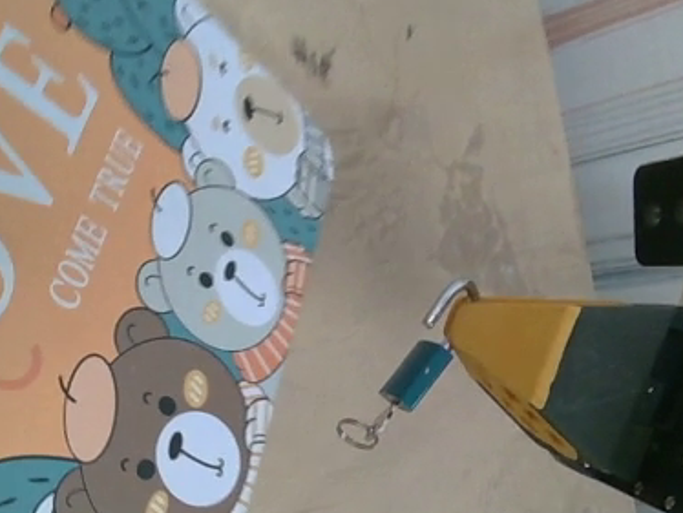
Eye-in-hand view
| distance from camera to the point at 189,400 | 168mm |
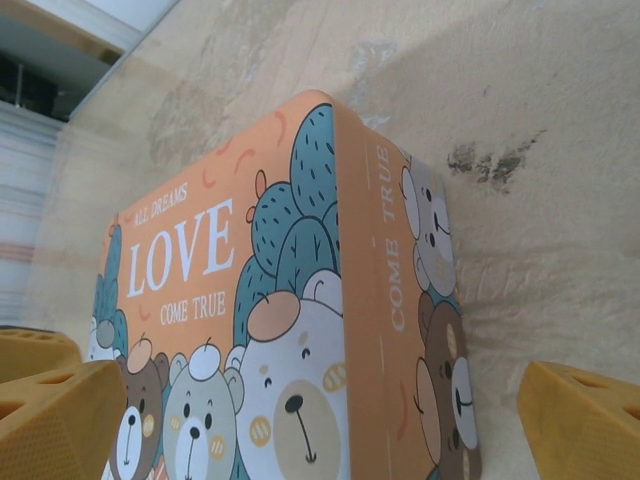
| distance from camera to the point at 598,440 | 69mm |
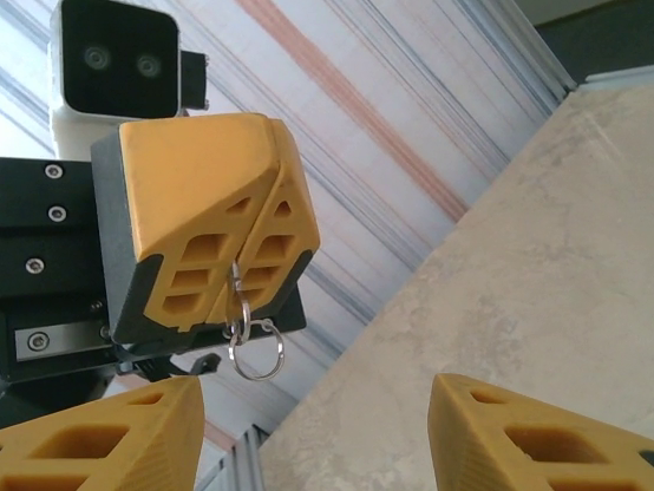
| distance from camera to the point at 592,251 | 467mm |
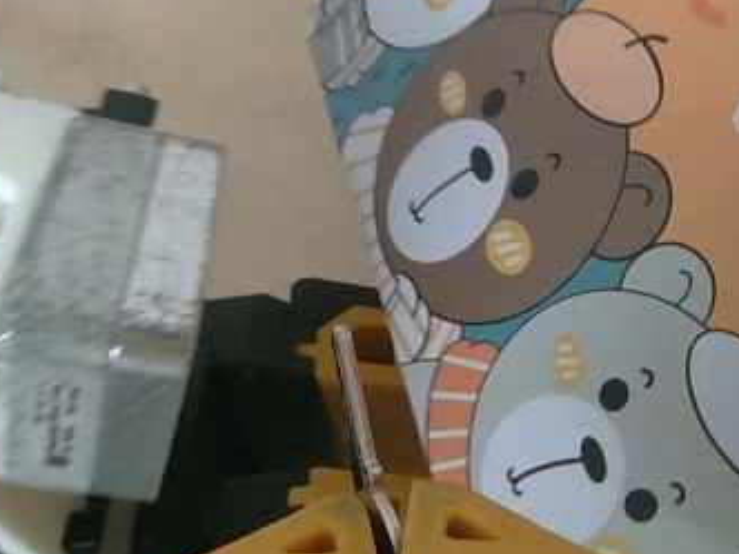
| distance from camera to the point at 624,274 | 116mm |
